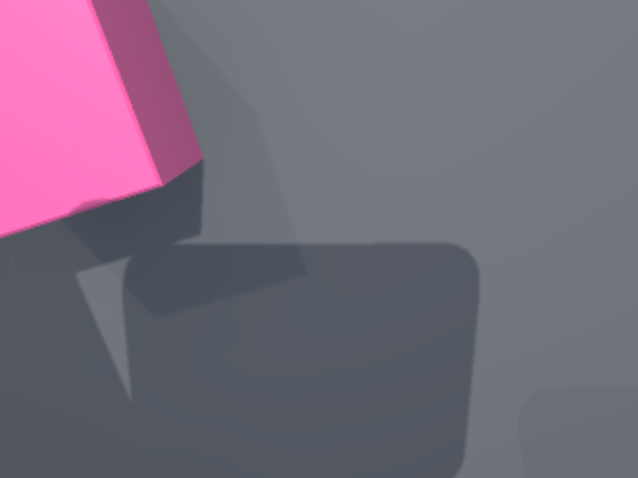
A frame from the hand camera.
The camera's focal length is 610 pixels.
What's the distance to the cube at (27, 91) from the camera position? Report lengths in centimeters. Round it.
7cm
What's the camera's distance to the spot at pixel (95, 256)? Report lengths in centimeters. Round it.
11cm
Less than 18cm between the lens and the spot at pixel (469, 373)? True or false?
true
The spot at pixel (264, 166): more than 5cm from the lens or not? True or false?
true
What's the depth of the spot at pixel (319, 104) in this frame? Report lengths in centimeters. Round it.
10cm
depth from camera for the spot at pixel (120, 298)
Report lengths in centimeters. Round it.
11cm
